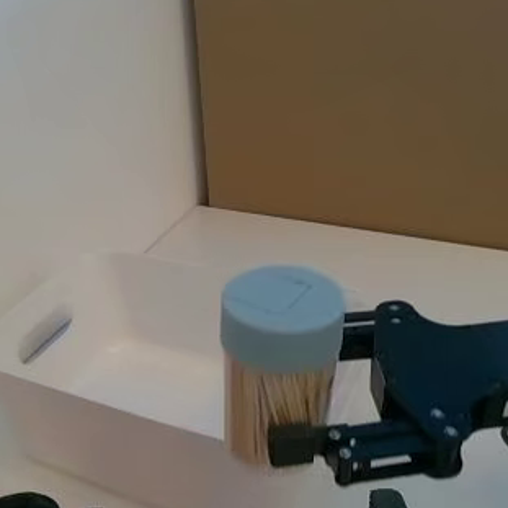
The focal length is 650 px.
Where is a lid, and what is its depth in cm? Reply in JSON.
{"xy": [280, 311], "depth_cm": 25.0}
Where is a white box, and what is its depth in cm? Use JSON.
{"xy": [102, 368], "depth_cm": 67.0}
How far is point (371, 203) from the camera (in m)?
0.872
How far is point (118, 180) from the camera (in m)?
0.796
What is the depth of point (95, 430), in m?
0.490
